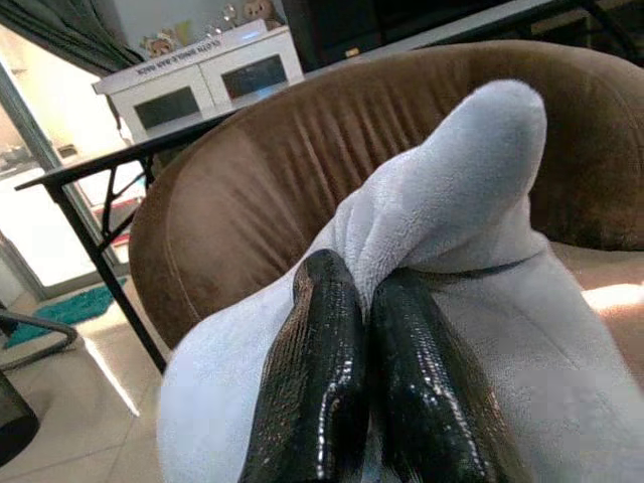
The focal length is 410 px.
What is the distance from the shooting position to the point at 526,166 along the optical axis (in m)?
0.072

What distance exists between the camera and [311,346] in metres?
0.064

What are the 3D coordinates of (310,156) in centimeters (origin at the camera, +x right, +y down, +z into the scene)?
(-2.3, -15.6, 77.2)

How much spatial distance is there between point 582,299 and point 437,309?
2.20 inches

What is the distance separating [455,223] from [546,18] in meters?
1.041

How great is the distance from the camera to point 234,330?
131mm

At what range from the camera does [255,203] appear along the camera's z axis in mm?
733

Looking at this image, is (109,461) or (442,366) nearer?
(442,366)

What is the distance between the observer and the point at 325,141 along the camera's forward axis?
77.5 cm

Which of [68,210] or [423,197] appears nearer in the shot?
[423,197]

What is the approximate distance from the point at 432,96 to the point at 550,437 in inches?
29.46

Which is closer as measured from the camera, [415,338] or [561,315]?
[415,338]

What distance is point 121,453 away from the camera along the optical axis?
1061 millimetres

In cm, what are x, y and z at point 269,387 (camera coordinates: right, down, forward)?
(-0.8, 2.2, 6.2)

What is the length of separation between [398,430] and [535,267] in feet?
0.215

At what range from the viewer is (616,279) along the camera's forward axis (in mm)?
522

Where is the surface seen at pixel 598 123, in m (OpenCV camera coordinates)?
(0.375, -0.159, 0.557)

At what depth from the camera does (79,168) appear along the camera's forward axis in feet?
3.109

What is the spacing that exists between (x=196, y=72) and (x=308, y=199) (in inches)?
37.01

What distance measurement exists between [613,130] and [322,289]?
2.058 feet

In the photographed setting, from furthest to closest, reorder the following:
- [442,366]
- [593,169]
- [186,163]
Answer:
[186,163] → [593,169] → [442,366]

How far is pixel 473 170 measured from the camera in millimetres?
74

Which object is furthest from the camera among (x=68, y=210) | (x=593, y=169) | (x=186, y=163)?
(x=68, y=210)
